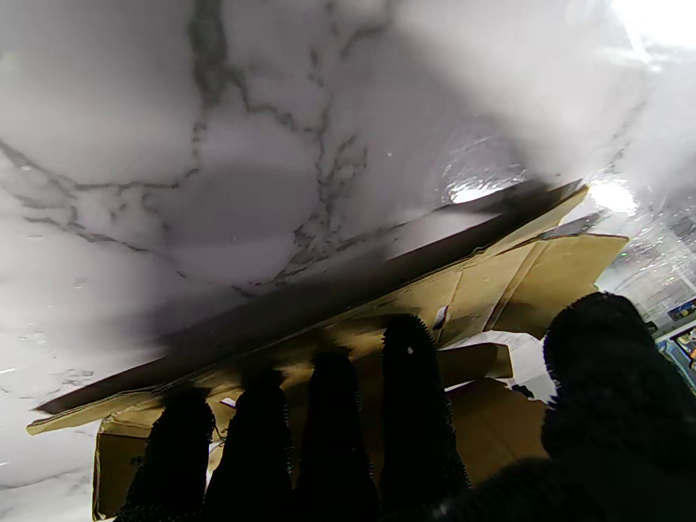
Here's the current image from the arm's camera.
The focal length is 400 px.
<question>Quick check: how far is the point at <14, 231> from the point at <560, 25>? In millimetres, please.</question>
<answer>99 millimetres</answer>
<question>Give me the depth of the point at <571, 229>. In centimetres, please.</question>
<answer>The depth is 15 centimetres.</answer>
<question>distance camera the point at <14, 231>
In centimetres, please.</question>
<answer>The camera is 6 centimetres from the point at <14, 231>.</answer>
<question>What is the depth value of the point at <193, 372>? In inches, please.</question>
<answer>The point at <193, 372> sits about 5 inches away.</answer>
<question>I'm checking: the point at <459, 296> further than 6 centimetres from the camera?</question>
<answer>Yes</answer>
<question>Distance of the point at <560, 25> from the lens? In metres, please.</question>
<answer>Depth: 0.07 metres.</answer>
